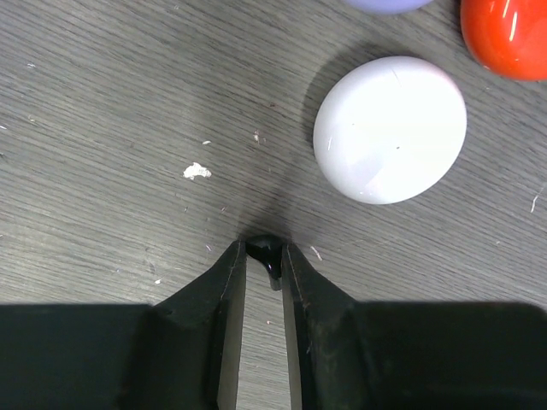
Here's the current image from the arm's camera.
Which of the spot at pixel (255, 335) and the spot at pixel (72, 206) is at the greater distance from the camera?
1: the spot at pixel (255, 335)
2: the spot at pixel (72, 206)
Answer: 1
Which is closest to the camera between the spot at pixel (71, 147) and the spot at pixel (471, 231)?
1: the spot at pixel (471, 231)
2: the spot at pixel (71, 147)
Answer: 2
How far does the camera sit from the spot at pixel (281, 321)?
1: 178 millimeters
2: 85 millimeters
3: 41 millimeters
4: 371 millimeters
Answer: 1
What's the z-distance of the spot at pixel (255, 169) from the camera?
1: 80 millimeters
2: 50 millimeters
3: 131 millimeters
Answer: 3
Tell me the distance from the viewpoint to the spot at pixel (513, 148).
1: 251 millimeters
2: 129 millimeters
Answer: 2
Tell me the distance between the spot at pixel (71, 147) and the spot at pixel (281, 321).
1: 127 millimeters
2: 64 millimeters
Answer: 1
